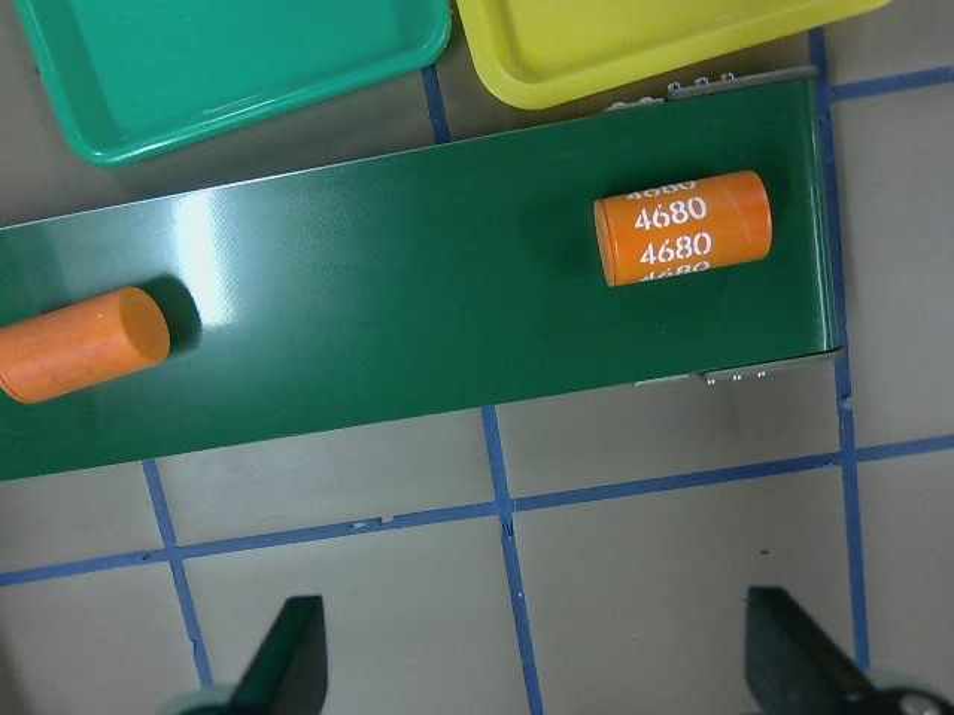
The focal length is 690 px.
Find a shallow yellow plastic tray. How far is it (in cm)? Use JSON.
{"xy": [544, 52], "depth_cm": 42.9}
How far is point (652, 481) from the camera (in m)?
0.481
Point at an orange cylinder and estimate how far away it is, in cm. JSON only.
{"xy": [94, 341], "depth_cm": 37.6}
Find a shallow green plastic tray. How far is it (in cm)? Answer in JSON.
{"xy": [146, 78], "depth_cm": 44.2}
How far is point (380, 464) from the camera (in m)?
0.487
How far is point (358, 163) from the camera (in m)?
0.382
